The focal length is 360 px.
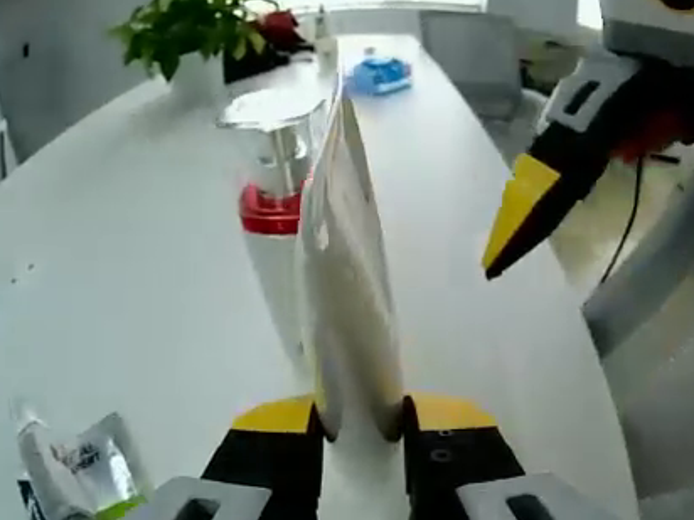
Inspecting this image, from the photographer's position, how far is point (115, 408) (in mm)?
199

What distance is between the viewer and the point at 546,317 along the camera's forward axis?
0.237 metres

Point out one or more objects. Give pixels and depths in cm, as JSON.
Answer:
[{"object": "plant", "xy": [196, 19], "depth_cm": 60.9}, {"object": "bench", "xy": [78, 302], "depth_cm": 27.8}]

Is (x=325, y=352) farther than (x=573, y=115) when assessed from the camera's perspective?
No

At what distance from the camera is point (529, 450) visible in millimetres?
168

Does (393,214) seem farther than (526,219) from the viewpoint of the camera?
Yes

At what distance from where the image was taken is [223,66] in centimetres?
80.6

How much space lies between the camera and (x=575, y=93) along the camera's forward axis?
0.122 metres

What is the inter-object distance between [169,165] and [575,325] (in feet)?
1.780

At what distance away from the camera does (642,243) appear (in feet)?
0.645

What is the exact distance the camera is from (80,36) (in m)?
1.540

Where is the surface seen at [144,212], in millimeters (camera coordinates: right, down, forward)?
(-249, -56, 386)

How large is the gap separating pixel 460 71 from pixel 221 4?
3.247 ft

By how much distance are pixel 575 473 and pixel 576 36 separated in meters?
2.554

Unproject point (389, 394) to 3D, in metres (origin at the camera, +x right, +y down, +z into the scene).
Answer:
(0.012, 0.037, 0.092)

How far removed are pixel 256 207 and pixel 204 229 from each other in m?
0.239

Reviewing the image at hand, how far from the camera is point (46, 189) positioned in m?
0.499

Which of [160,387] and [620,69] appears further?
[160,387]
